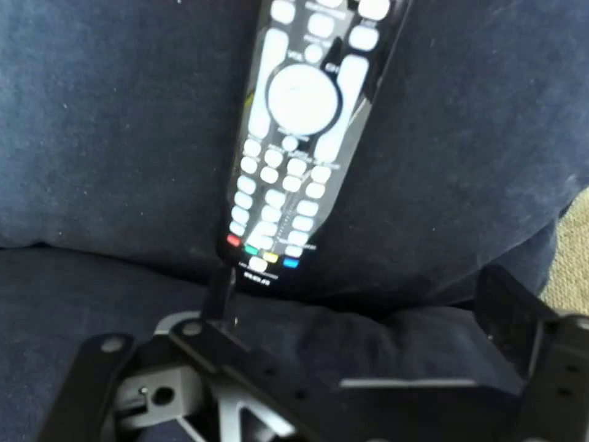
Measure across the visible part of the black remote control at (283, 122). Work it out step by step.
Physical size ≈ 4.6 cm
Edge pixels: (245, 108), (354, 149)
Size in the image = √((354 − 245)² + (149 − 108)²) = 116 px
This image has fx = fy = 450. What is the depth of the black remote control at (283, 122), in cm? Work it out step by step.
Depth = focal length × physical size ÷ size in the image = 450 × 4.6 ÷ 116 = 17.8 cm
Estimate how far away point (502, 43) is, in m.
0.177
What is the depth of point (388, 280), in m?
0.250
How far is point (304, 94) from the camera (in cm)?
16.4
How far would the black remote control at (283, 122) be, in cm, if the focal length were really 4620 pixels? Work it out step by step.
Depth = focal length × physical size ÷ size in the image = 4620 × 4.6 ÷ 116 = 183.2 cm
